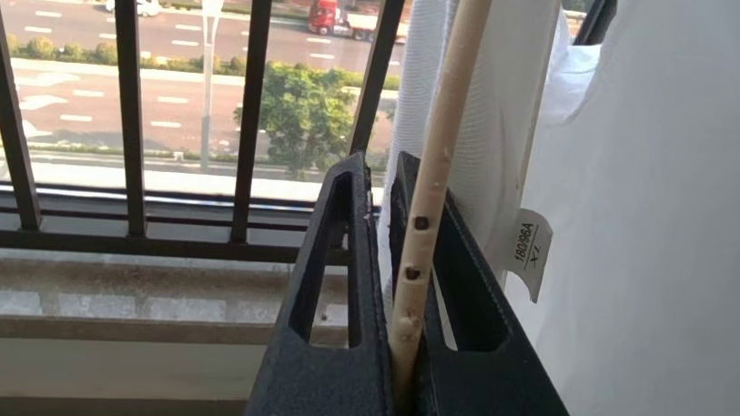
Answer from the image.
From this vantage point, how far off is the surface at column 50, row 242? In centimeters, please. 74.1 cm
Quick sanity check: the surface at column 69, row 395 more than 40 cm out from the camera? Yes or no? Yes
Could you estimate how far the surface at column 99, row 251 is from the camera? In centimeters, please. 76.4 cm
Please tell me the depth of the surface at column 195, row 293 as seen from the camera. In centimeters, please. 78.4 cm
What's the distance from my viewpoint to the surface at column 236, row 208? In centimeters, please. 79.5 cm
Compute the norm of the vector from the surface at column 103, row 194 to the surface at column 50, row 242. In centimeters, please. 10.2 cm
